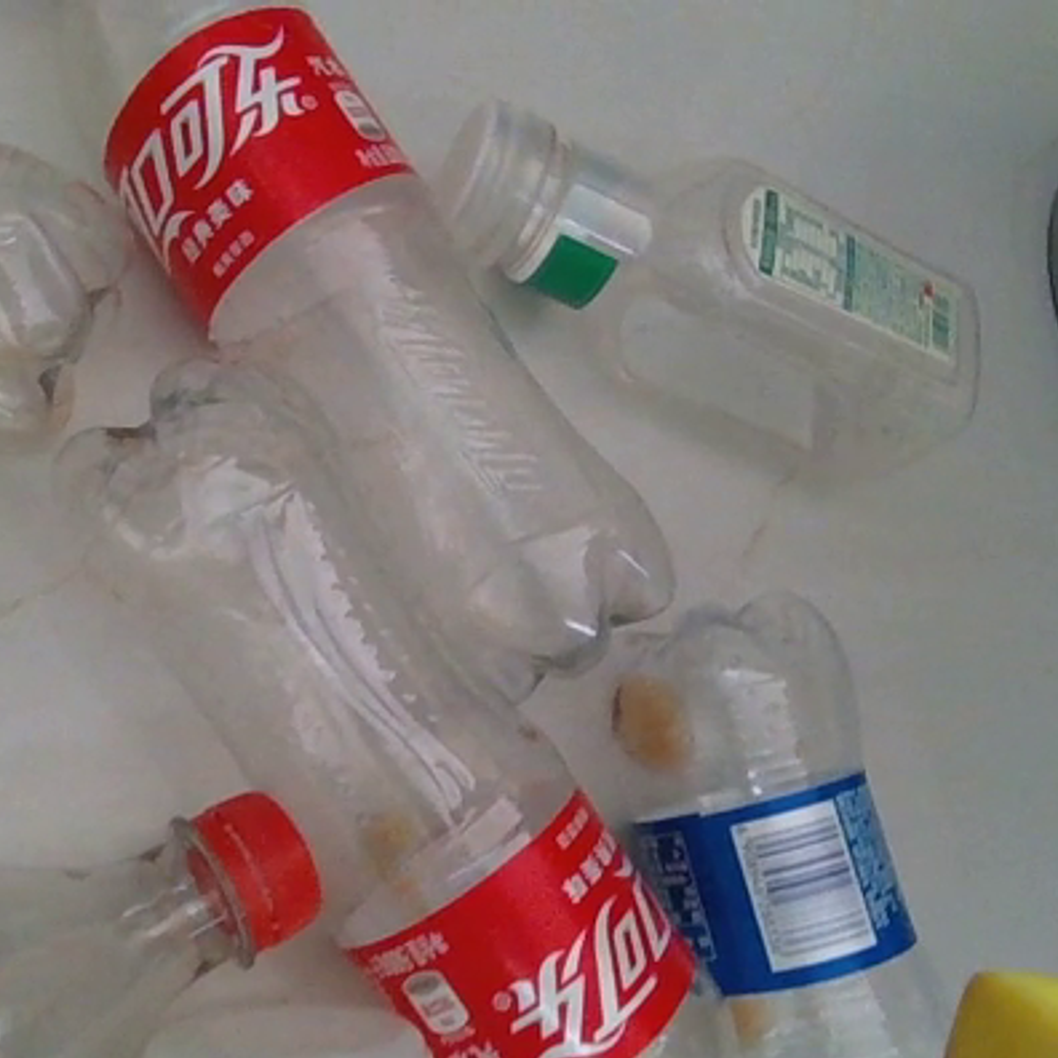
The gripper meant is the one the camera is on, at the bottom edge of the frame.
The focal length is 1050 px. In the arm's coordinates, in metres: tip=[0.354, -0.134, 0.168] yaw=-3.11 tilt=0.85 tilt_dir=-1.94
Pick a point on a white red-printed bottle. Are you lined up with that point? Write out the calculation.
White red-printed bottle: at (22, 976)
Going straight down, the gripper lands at: (166, 1006)
Error right in the picture ≈ -0.026 m
Error up in the picture ≈ 0.006 m
Picture right, in the arm's axes = (cos(yaw), sin(yaw)) = (cos(-3.11), sin(-3.11)) = (-1.000, -0.032)
Picture up, in the arm's axes = (-sin(yaw), cos(yaw)) = (0.032, -1.000)
Move = error right × picture right + error up × picture up = -0.026 × (-1.000, -0.032) + 0.006 × (0.032, -1.000) = (0.026, -0.005) m
New position = tip + move = (0.354, -0.134) + (0.026, -0.005) = (0.380, -0.139) m
Length of the move = √(0.026² + (-0.005)²) = 0.026 m
Lined up (within 0.02 m)? 0.026 ≥ 0.02, so no
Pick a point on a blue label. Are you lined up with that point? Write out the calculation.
Blue label: at (778, 888)
Going straight down, the gripper lands at: (166, 1006)
Error right in the picture ≈ 0.130 m
Error up in the picture ≈ 0.024 m
Picture right, in the arm's axes = (cos(yaw), sin(yaw)) = (cos(-3.11), sin(-3.11)) = (-1.000, -0.032)
Picture up, in the arm's axes = (-sin(yaw), cos(yaw)) = (0.032, -1.000)
Move = error right × picture right + error up × picture up = 0.130 × (-1.000, -0.032) + 0.024 × (0.032, -1.000) = (-0.129, -0.028) m
New position = tip + move = (0.354, -0.134) + (-0.129, -0.028) = (0.225, -0.162) m
Length of the move = √((-0.129)² + (-0.028)²) = 0.132 m
Lined up (within 0.02 m)? 0.132 ≥ 0.02, so no
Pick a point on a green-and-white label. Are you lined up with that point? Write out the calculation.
Green-and-white label: at (802, 247)
Going straight down, the gripper lands at: (166, 1006)
Error right in the picture ≈ 0.151 m
Error up in the picture ≈ 0.190 m
Picture right, in the arm's axes = (cos(yaw), sin(yaw)) = (cos(-3.11), sin(-3.11)) = (-1.000, -0.032)
Picture up, in the arm's axes = (-sin(yaw), cos(yaw)) = (0.032, -1.000)
Move = error right × picture right + error up × picture up = 0.151 × (-1.000, -0.032) + 0.190 × (0.032, -1.000) = (-0.145, -0.195) m
New position = tip + move = (0.354, -0.134) + (-0.145, -0.195) = (0.209, -0.329) m
Length of the move = √((-0.145)² + (-0.195)²) = 0.243 m
Lined up (within 0.02 m)? 0.243 ≥ 0.02, so no
